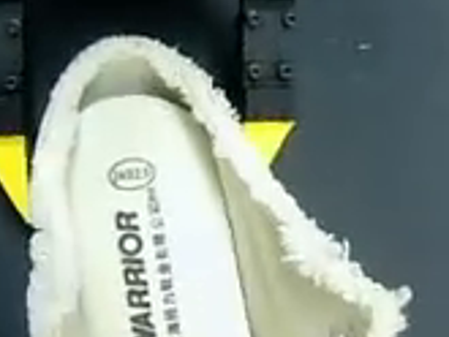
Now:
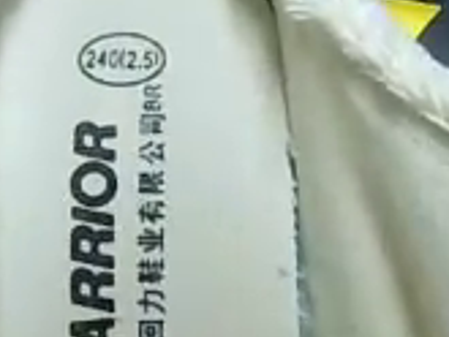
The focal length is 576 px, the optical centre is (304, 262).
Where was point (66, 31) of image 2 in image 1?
[99, 161]
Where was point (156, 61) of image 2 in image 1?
[150, 172]
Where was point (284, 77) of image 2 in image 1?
[219, 179]
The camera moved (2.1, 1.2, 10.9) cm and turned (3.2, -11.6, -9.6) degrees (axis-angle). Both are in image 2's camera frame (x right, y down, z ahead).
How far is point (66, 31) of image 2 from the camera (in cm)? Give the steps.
Same point in image 1: (99, 161)
Lens distortion: too large to triangulate
Depth ≈ 9.7 cm
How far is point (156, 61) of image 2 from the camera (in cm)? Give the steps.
Same point in image 1: (150, 172)
Lens distortion: too large to triangulate
Depth ≈ 10.2 cm
